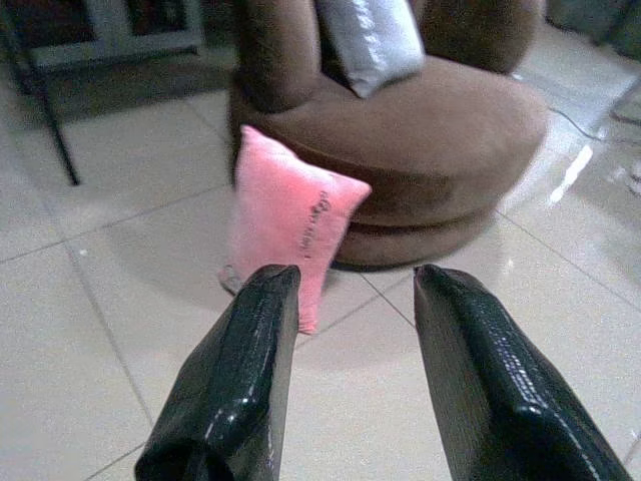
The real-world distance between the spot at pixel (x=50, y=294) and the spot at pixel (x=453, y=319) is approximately 103 cm.
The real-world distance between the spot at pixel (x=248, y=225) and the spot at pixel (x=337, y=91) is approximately 36 cm.
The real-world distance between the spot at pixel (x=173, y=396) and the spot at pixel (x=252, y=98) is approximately 91 cm.
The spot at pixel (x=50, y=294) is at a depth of 89 cm.
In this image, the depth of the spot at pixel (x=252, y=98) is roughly 89 cm.
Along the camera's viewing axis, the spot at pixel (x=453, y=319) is 7 cm out.
